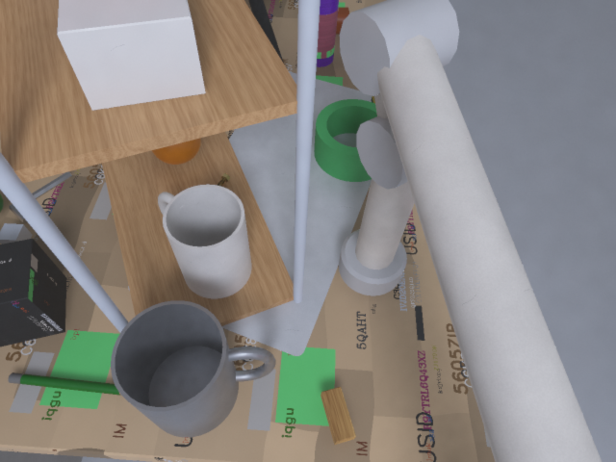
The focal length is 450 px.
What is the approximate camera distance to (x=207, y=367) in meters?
0.431

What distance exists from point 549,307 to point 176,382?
1.283m

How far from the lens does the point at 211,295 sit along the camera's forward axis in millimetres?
460

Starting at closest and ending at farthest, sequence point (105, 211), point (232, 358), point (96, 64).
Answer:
point (96, 64) < point (232, 358) < point (105, 211)

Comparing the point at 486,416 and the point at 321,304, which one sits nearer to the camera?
the point at 486,416

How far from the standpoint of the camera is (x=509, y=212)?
157.0 cm

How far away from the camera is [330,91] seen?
67.3cm

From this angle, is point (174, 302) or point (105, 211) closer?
point (174, 302)

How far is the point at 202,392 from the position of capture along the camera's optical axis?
1.061 feet

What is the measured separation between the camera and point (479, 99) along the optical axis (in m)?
1.909

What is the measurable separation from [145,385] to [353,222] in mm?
285

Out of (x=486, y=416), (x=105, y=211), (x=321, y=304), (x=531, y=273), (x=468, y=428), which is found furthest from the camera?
(x=531, y=273)

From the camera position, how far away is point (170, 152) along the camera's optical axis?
529mm

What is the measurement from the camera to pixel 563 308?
53.80 inches

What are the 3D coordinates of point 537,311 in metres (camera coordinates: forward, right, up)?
(0.206, 0.106, -0.037)

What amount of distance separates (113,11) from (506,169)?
1.695 metres

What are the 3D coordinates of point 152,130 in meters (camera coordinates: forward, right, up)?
(0.240, -0.084, 0.054)

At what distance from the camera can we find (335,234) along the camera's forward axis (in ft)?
1.730

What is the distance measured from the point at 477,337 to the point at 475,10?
2.546m

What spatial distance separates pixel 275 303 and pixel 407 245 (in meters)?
0.171

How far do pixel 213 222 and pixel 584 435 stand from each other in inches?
14.64

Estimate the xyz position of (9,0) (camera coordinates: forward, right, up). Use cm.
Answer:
(30.6, -20.5, 15.8)

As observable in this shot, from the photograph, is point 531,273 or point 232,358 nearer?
point 232,358
